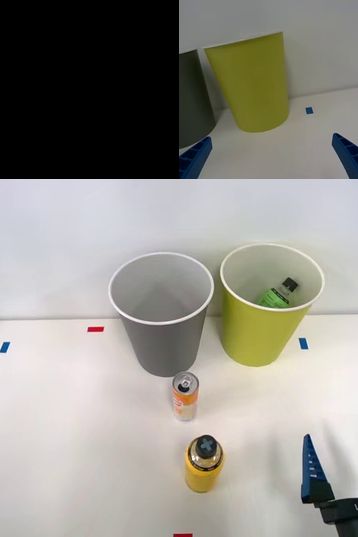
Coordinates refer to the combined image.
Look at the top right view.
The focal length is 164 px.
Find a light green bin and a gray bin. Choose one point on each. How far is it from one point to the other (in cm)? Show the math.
Light green bin: at (251, 84), depth ≈ 36.0 cm
Gray bin: at (187, 98), depth ≈ 39.0 cm
Offset in the image plane ≈ 16.2 cm
Depth offset = 39.0 − 36.0 = 3.0 cm
Distance = √(offset in the image plane² + depth offset²) = √(16.2² + 3.0²) = 16.5 cm
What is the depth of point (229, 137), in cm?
42.2
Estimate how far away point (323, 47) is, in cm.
50.3
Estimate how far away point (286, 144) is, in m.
0.357
